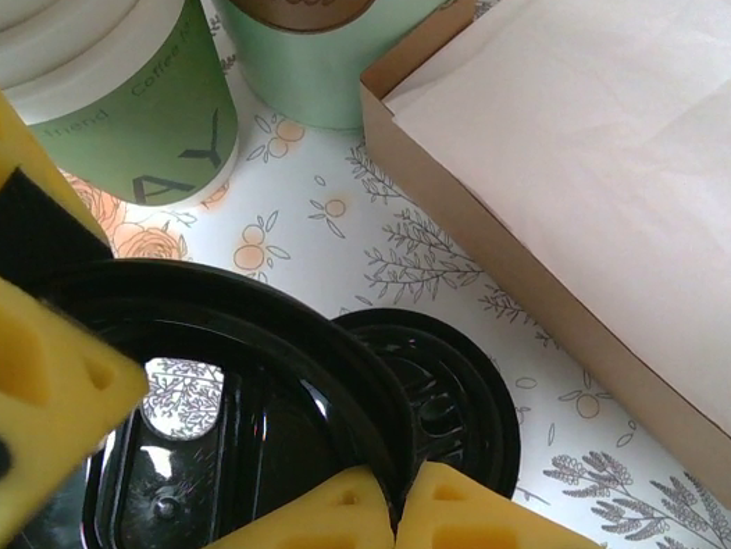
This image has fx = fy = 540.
Is the spot at pixel (346, 459) less than 20 cm out from the lens? Reply YES or NO.

YES.

Is it the pale green pot at (334, 41) or the spot at pixel (350, 246) that's closer to the camera?

The pale green pot at (334, 41).

What's farther from the viewpoint: the spot at pixel (730, 473) or the spot at pixel (706, 84)?

The spot at pixel (706, 84).

What is the distance between the camera and the spot at pixel (671, 323)?

17 cm.

From the camera, how far is the spot at pixel (343, 99)?

22 cm.

Depth to the spot at pixel (606, 325), please.

17 cm.

